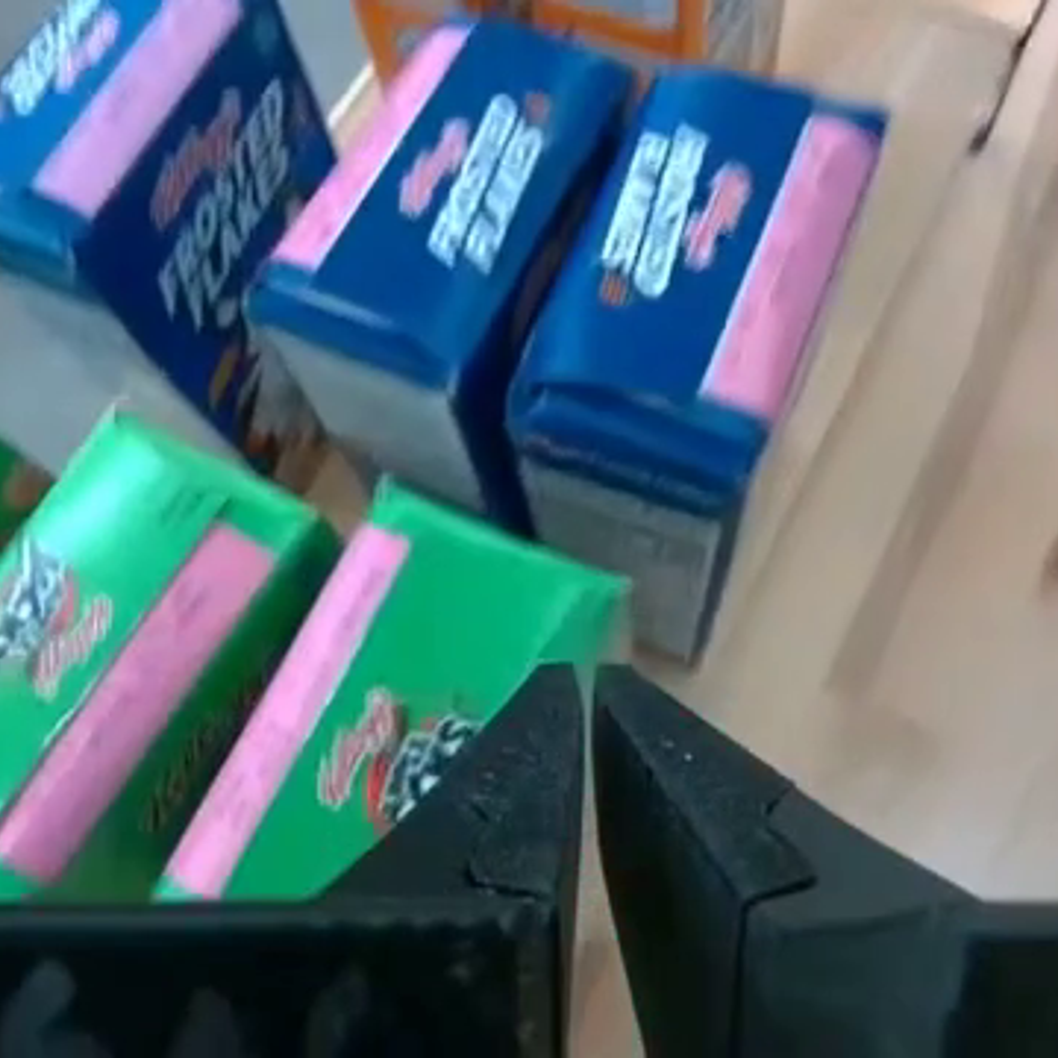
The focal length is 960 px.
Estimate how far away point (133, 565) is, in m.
0.141
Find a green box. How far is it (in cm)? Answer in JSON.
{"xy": [454, 606], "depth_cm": 13.5}
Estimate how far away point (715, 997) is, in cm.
6.3
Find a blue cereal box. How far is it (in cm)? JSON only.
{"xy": [662, 368], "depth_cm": 13.9}
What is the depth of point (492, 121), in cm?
16.0
